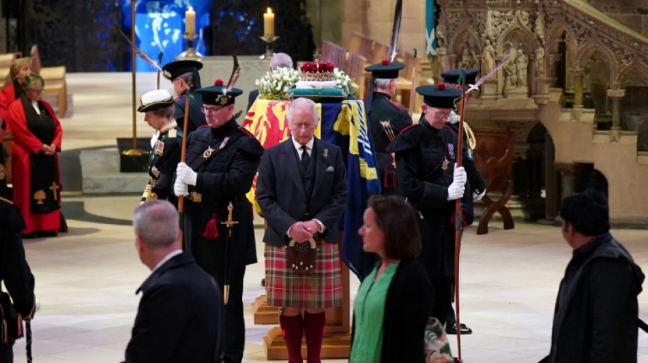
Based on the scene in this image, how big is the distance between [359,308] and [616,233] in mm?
16978

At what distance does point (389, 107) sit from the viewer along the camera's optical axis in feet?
69.0

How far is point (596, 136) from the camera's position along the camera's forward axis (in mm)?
28812

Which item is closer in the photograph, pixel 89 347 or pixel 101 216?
pixel 89 347

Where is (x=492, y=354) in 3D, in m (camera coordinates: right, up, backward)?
(1.09, -1.12, -17.81)

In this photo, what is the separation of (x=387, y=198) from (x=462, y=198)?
665 centimetres

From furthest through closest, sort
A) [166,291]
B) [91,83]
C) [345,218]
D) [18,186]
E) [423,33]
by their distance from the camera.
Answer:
[91,83] → [423,33] → [18,186] → [345,218] → [166,291]

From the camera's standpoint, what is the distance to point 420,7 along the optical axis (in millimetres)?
50781

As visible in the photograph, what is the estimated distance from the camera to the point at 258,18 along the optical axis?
69437 millimetres

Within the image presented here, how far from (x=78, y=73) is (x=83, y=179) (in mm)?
34119

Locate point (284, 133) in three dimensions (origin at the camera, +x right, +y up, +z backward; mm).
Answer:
(-268, 321, -18437)

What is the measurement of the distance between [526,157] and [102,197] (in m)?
5.70

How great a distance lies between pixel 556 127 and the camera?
29.1 m

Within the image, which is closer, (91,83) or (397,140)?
(397,140)

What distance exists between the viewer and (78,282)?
23344 mm

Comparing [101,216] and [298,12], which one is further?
[298,12]

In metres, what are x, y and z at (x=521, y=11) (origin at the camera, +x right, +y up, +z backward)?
(2.07, 1.79, -28.75)

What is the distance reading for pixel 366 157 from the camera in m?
17.7

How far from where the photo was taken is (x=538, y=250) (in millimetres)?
26062

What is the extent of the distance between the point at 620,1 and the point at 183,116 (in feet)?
44.7

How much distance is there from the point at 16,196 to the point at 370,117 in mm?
7636

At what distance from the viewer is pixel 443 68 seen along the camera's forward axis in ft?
97.2

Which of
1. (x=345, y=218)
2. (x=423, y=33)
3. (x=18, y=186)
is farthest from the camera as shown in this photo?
(x=423, y=33)
